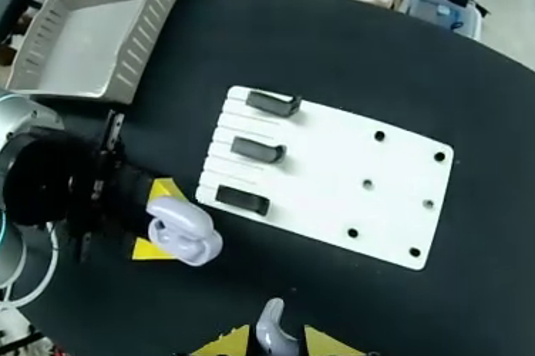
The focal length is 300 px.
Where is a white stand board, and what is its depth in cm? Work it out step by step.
Position in the image: (359, 184)
Endpoints: (308, 236), (345, 112)
Size in pixels = sqrt((345 - 308)^2 + (236 - 112)^2) = 129 px
Real size: about 15.8 cm
Distance from the camera = focal length * real size / size in pixels = 300 * 15.8 / 129 = 36.7 cm
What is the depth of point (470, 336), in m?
0.327
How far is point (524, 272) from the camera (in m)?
0.313
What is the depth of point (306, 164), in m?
0.354
